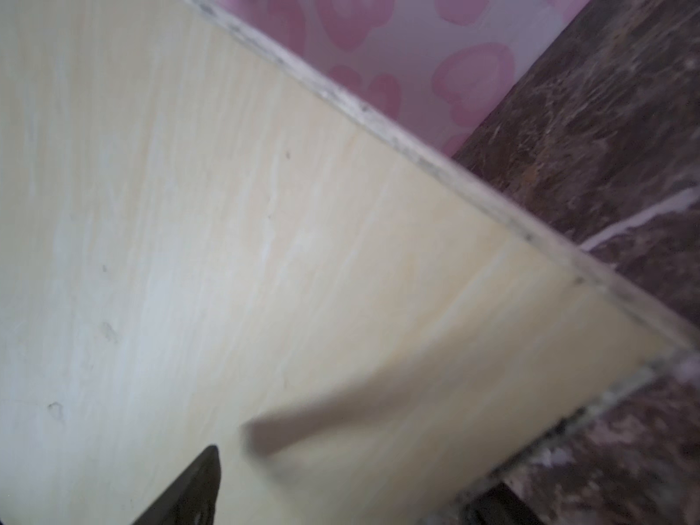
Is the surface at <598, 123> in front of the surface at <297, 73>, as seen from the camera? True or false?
False
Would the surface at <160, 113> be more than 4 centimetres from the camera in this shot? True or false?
True
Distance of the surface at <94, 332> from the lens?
Approximately 11.8 centimetres
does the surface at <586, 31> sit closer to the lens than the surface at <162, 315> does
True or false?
False
